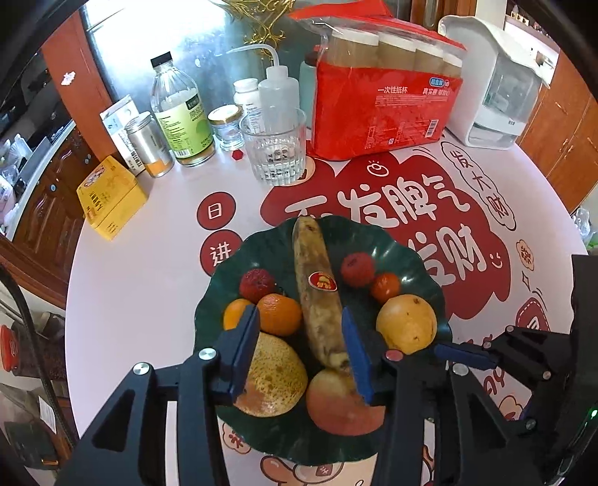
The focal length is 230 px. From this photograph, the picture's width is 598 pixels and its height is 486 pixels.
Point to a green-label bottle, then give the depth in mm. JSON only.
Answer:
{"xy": [181, 116], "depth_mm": 249}

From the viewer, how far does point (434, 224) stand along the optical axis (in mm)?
267

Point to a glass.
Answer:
(275, 150)

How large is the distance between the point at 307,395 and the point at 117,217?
34.7 centimetres

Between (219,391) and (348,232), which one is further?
(348,232)

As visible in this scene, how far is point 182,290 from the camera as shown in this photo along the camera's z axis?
0.237 metres

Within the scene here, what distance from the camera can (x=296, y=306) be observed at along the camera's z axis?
185 millimetres

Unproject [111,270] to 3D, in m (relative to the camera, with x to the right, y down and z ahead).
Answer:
(-0.268, 0.025, 0.251)

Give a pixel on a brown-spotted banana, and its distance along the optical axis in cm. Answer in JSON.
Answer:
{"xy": [318, 292], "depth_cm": 18.7}

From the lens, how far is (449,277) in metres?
0.231

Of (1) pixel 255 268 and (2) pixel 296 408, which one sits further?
(1) pixel 255 268

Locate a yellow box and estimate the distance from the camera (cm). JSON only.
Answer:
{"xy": [110, 196], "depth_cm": 25.5}

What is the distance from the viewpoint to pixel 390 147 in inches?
12.67

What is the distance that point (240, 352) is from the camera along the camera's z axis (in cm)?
8.3

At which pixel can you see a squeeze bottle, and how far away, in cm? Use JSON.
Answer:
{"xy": [279, 90], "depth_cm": 26.7}

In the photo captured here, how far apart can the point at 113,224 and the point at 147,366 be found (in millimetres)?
315

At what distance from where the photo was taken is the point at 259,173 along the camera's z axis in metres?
0.291

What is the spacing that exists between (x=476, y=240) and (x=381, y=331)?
0.216m

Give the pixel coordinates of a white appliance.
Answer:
(497, 82)

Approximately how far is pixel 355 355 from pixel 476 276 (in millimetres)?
250

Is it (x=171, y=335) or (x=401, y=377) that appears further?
(x=171, y=335)

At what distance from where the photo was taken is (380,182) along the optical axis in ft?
0.990

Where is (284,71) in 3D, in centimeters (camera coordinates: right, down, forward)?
(-1.9, -26.3, 25.7)
